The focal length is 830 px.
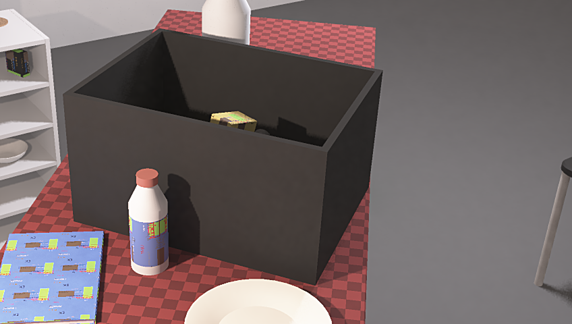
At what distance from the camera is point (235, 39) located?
1503 millimetres

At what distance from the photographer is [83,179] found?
1260 millimetres

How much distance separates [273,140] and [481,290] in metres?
1.801

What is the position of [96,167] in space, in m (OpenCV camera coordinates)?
(-0.282, 0.008, 1.240)

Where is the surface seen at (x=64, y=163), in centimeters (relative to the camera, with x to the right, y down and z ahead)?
(-38.9, 0.2, 146.2)

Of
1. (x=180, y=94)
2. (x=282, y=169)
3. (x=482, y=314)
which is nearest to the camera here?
(x=282, y=169)

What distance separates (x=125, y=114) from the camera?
1177 mm

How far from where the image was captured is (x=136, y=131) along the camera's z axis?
3.884 ft

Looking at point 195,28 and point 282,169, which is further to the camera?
point 195,28

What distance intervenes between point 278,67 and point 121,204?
1.150 ft

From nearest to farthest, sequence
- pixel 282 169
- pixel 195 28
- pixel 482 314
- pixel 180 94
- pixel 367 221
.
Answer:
pixel 282 169, pixel 367 221, pixel 180 94, pixel 195 28, pixel 482 314

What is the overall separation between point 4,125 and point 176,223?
1571 mm

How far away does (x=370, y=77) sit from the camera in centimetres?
130.9

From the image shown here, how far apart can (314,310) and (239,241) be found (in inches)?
6.27

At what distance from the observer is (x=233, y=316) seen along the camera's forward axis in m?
1.126

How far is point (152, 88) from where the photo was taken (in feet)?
4.743

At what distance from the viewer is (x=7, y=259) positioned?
47.19 inches

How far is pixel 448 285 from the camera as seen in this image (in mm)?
2743

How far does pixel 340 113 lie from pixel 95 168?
0.413 m

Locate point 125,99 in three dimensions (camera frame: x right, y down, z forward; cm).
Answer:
(-26.2, -10.2, 136.3)

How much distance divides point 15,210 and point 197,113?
144.1cm

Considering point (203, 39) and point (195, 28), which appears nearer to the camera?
point (203, 39)
